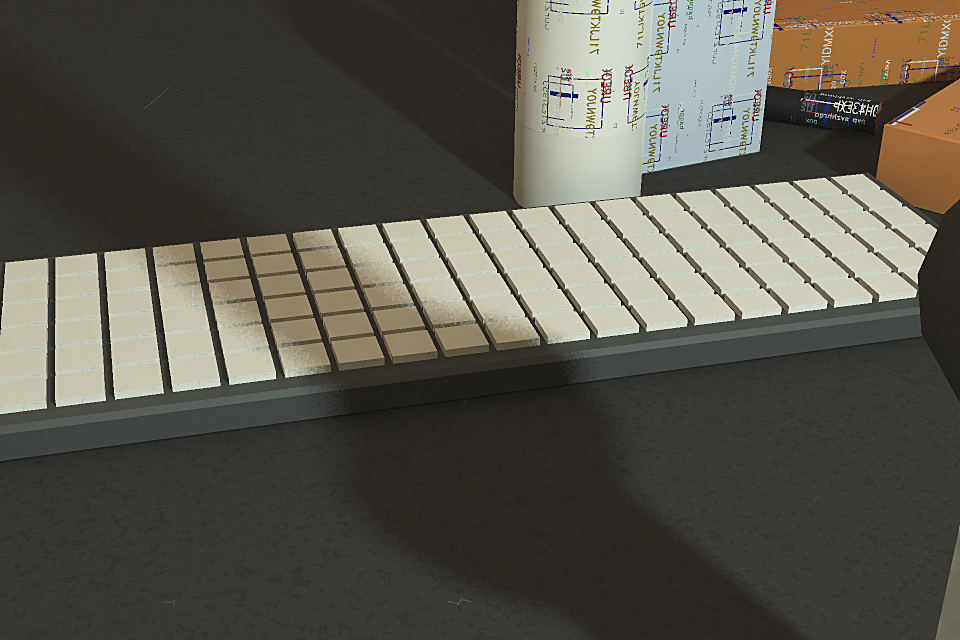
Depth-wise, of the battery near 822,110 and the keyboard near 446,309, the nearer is the keyboard.
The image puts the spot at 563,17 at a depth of 58.3 cm.
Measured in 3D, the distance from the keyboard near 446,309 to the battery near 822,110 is 30.3 cm.
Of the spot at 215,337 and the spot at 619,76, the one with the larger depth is the spot at 619,76.
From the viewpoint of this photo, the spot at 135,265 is 54.3 cm away.
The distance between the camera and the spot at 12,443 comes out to 44.8 cm.
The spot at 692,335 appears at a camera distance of 50.3 cm.
